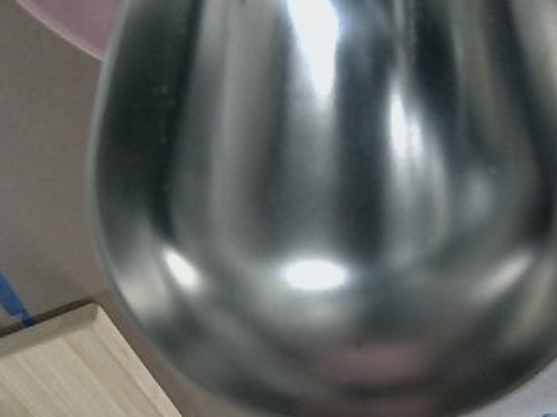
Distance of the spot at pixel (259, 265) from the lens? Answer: 96 millimeters.
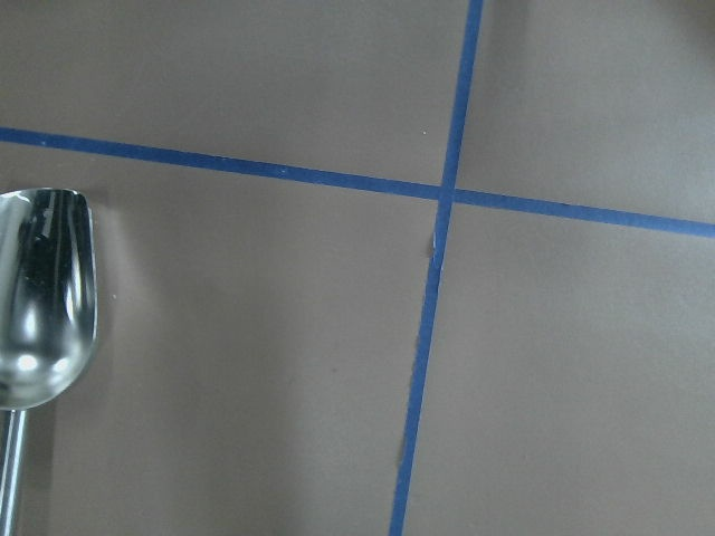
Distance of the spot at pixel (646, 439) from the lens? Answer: 387 millimeters.
